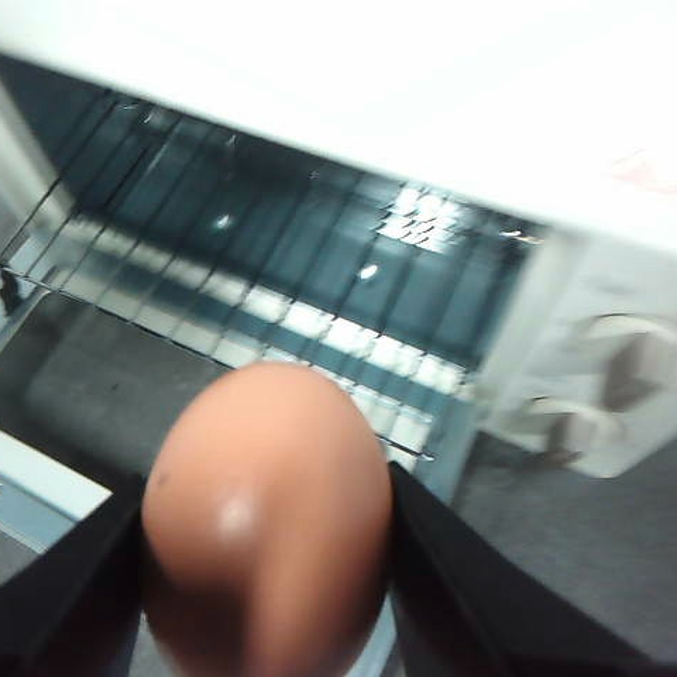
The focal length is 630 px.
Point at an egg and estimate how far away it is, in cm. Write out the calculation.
Location: (265, 523)
Edge pixels: (143, 519), (391, 519)
Span in pixels = 391 - 143 = 248 px
Physical span ≈ 3.8 cm
Distance from the camera = focal length · physical span / span in pixels = 630 · 3.8 / 248 = 9.7 cm
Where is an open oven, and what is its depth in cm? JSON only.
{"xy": [364, 99], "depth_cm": 20.8}
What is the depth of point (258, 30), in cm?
22.9
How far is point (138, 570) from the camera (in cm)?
10.3
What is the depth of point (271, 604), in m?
0.09
